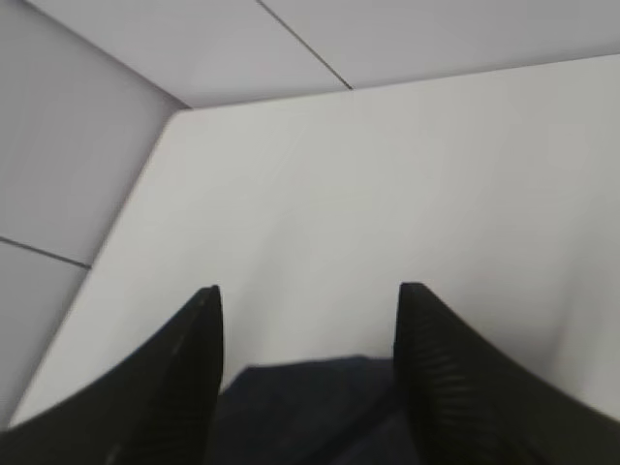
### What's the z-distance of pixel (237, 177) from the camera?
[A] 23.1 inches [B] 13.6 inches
A

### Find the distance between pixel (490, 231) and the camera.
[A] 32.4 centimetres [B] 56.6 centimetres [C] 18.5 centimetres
A

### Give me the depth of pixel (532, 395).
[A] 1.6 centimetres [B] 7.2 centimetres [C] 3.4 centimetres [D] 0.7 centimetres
B

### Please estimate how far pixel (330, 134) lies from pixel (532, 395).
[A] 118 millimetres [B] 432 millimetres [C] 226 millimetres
B

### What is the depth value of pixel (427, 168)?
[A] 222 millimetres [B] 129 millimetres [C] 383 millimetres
C

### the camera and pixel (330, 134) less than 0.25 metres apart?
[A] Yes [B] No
B

